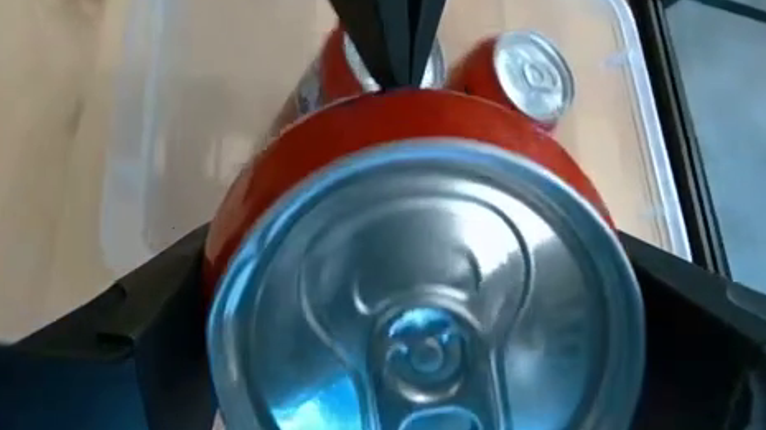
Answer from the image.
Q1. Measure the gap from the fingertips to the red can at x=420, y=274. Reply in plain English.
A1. From the fingertips, the distance to the red can at x=420, y=274 comes to 3.0 cm.

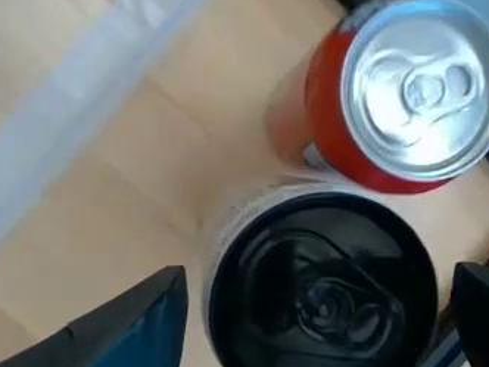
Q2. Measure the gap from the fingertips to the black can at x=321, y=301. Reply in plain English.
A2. From the fingertips, the distance to the black can at x=321, y=301 comes to 0.7 cm.

